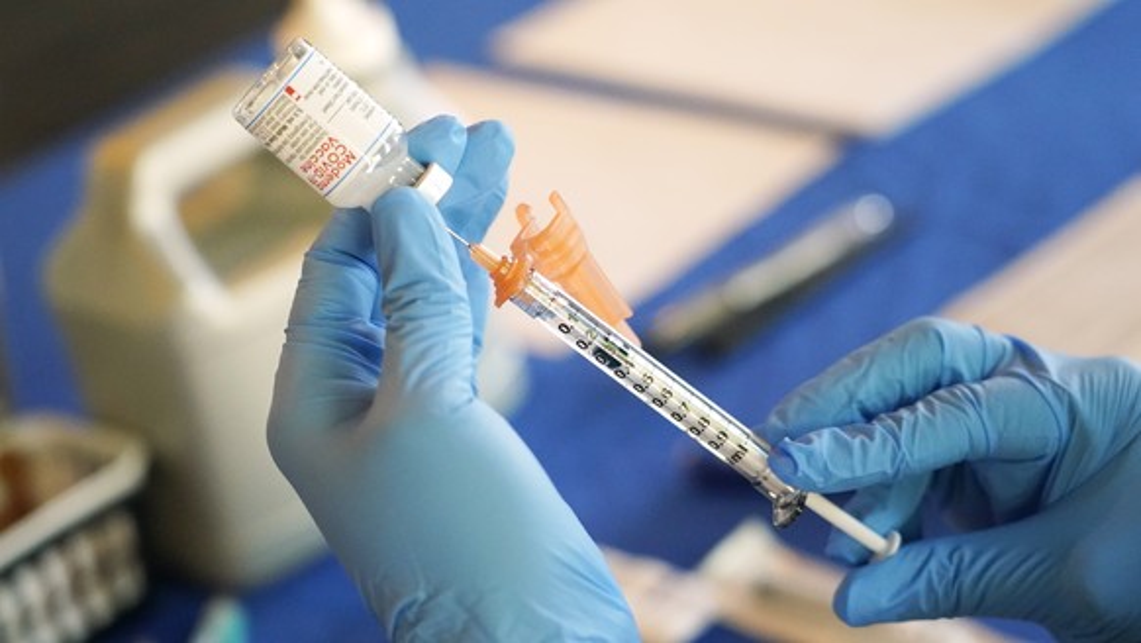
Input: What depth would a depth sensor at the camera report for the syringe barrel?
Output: 58.2 centimeters
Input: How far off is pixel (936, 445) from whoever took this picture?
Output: 58.3 centimeters
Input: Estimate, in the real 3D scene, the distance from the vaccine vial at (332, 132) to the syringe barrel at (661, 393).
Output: 10.4 centimeters
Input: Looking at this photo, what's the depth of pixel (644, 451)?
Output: 76.8 centimeters
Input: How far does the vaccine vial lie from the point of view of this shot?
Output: 53.9 centimeters
